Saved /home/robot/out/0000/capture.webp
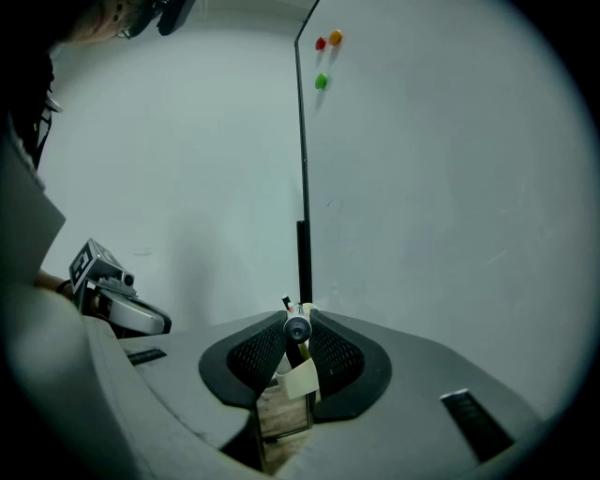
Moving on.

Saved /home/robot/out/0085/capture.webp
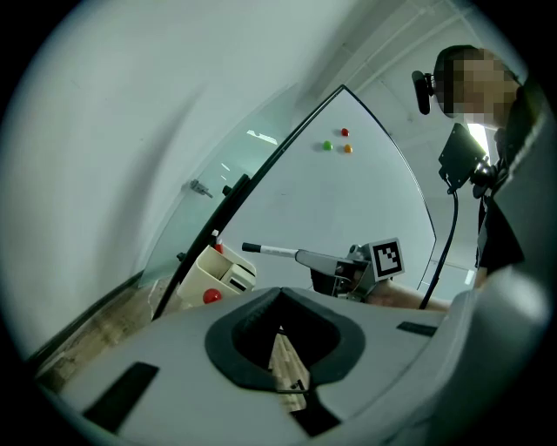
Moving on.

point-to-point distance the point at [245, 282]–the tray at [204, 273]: 7.1 centimetres
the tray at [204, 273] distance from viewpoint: 19.6 centimetres
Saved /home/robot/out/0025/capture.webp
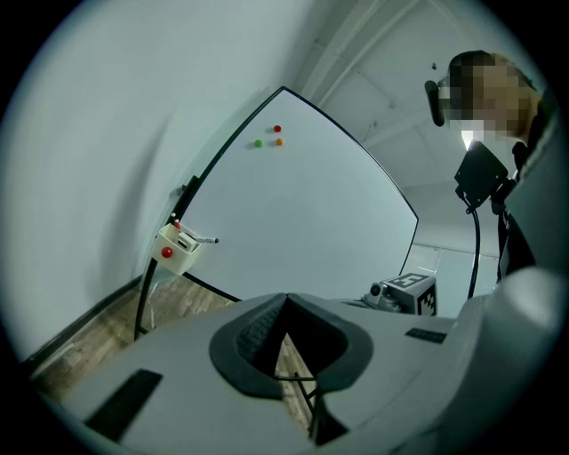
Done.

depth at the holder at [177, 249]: 30.6 centimetres
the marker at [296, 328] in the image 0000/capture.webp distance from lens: 9.0 centimetres
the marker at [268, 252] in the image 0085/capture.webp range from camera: 25.2 centimetres
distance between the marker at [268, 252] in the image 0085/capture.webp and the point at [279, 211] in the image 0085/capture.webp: 11.5 centimetres
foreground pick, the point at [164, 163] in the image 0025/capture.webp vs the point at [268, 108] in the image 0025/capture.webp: the point at [268, 108] in the image 0025/capture.webp
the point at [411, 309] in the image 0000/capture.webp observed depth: 8.9 centimetres
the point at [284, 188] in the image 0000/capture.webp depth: 68.7 centimetres
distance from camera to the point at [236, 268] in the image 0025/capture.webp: 44.9 centimetres
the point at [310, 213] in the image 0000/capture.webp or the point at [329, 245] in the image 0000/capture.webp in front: the point at [329, 245] in the image 0000/capture.webp
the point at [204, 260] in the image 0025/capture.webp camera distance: 42.0 centimetres
